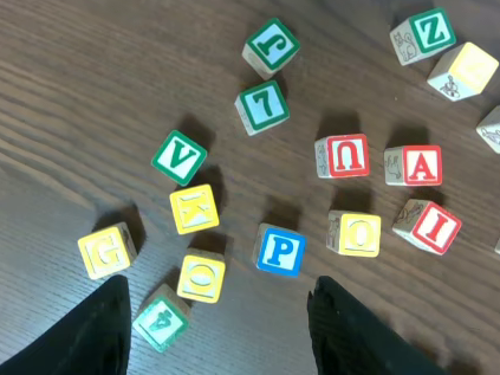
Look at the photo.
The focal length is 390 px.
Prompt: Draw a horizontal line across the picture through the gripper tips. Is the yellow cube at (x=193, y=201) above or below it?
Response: above

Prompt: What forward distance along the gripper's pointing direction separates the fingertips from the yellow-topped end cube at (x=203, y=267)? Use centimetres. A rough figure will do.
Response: 14

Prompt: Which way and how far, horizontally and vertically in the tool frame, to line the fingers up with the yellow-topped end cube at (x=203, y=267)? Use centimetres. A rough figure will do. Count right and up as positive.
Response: [-1, -11]

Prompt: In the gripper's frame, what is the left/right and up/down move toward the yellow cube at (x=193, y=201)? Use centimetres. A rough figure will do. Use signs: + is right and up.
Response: [-2, -7]

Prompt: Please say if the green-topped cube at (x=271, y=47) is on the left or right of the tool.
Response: right

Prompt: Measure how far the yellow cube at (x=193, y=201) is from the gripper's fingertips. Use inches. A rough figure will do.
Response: 7

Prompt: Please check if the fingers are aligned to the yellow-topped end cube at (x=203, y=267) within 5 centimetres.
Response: no

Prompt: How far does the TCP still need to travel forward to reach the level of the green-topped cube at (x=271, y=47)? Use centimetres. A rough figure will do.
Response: 22

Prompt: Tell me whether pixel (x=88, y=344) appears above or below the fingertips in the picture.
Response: below

